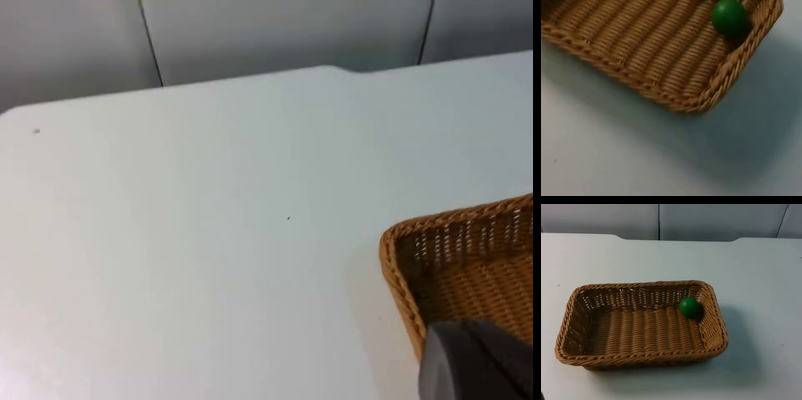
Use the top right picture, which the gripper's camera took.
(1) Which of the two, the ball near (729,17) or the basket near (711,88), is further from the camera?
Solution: ball
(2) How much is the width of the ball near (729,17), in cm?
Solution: 4.3
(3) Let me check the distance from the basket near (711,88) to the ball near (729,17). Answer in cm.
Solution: 10.9
